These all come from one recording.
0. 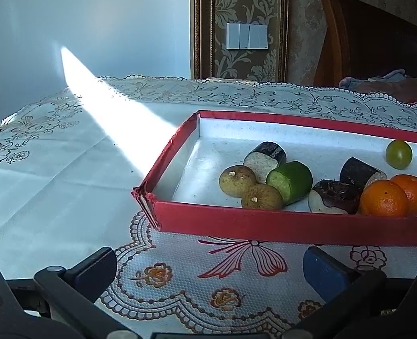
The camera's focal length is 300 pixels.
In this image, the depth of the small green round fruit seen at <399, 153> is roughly 291 mm.
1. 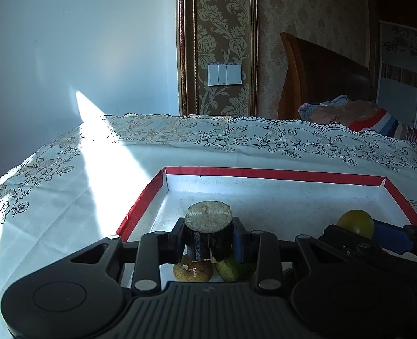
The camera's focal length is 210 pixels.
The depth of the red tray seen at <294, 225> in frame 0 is 190 mm.
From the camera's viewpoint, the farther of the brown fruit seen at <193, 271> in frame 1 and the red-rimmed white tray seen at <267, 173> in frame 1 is the red-rimmed white tray.
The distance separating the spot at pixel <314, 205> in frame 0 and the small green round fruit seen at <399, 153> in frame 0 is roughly 159 mm.
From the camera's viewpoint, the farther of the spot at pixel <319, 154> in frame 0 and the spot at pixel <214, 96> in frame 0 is the spot at pixel <214, 96> in frame 0.
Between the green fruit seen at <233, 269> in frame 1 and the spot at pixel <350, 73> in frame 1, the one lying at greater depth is the spot at pixel <350, 73> in frame 1.
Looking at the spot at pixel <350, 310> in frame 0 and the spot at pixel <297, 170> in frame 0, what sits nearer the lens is the spot at pixel <350, 310> in frame 0.
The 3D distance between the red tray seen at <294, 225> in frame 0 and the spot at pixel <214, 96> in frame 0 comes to 398 mm.
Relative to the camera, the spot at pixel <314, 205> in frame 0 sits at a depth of 222 mm.
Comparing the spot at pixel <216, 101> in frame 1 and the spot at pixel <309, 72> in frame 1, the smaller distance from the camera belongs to the spot at pixel <216, 101> in frame 1.
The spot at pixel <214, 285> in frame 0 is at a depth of 175 mm.
